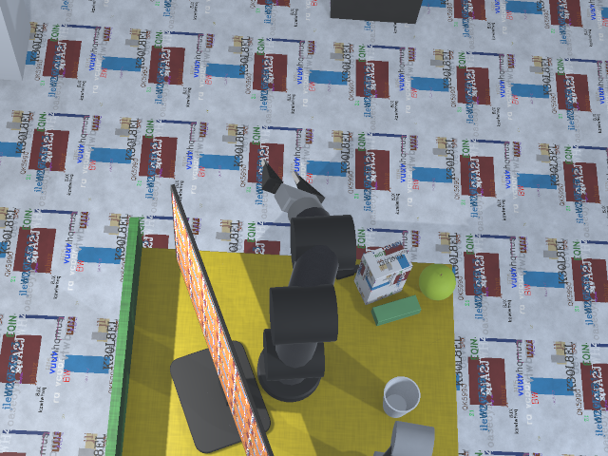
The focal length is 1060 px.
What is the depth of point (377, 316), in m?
2.370
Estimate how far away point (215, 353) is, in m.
2.080
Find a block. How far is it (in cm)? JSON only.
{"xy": [395, 310], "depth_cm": 238.0}
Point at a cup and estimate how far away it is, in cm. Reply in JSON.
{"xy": [400, 396], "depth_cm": 232.4}
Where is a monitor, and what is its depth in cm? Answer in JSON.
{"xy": [200, 370], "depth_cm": 230.6}
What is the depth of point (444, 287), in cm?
236.8
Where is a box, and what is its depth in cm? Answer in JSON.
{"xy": [383, 272], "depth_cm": 227.5}
